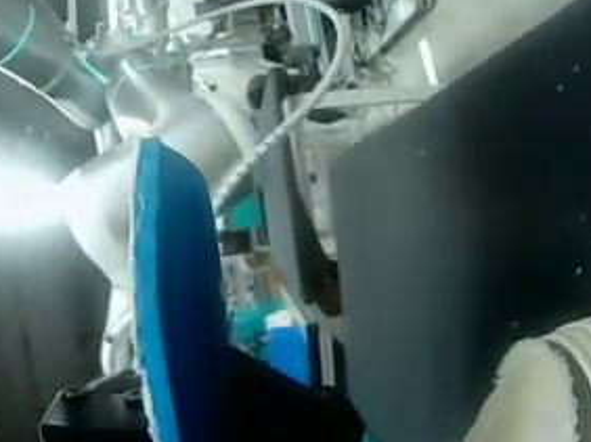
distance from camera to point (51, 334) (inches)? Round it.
129
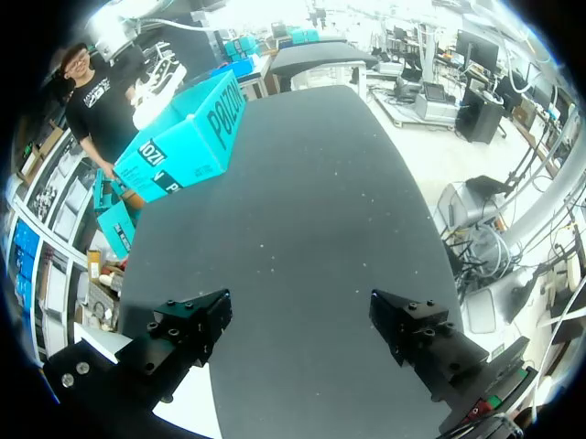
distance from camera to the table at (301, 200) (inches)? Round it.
13
